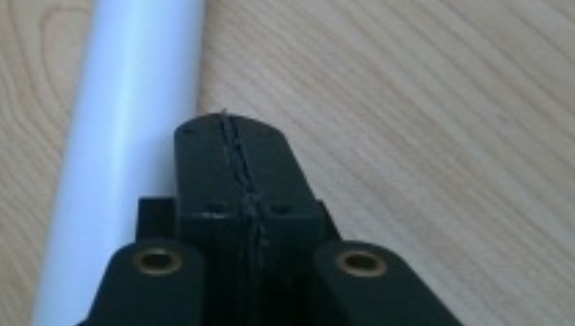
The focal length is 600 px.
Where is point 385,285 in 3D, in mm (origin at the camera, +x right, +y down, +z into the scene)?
(10, 13, 70)

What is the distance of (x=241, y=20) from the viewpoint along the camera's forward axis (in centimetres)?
14.5

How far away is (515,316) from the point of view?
0.121 meters

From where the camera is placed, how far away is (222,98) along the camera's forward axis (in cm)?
13.6

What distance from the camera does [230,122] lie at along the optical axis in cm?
10.0

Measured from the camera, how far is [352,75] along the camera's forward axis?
140 mm

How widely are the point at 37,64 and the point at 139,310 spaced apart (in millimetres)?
95

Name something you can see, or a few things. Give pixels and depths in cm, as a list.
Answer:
- toothbrush (142,56): 11.9 cm

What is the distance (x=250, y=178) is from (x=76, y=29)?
81 millimetres

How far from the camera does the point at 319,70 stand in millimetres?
140

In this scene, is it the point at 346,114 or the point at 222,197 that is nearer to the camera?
the point at 222,197

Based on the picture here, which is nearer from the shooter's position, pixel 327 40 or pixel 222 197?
pixel 222 197

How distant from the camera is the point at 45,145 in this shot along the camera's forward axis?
127mm

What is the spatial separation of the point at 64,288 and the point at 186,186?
0.083 feet

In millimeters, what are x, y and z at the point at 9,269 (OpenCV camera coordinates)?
(-56, 22, 115)

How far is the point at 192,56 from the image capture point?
125mm

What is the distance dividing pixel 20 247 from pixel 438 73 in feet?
0.323

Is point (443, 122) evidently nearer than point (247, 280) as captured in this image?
No
